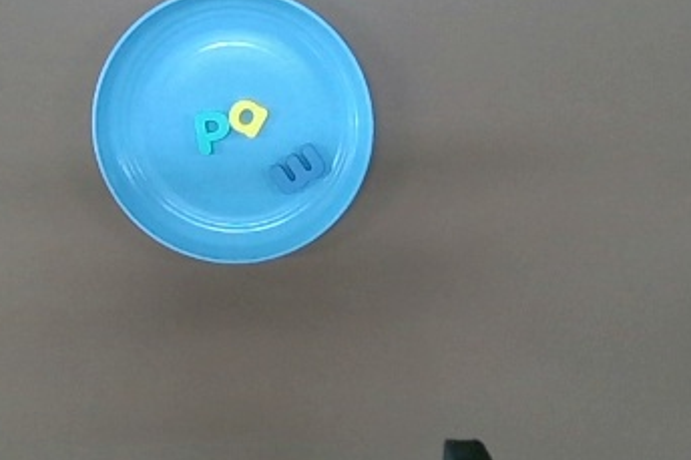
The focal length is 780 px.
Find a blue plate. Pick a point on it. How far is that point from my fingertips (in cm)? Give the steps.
Where the fingertips would meet: at (216, 457), depth ≈ 16.4 cm
Blue plate: at (234, 123), depth ≈ 56.1 cm
Forward = object depth - fingertip depth = 56.1 - 16.4 = 39.7 cm
Right of the fingertips ≈ -1.2 cm
Down from the fingertips ≈ -9.1 cm
Distance = √(forward² + right² + down²) = √(39.7² + (-1.2)² + (-9.1)²) = 40.7 cm
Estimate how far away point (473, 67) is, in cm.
55.7
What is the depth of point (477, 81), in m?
0.56
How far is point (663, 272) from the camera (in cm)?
58.4
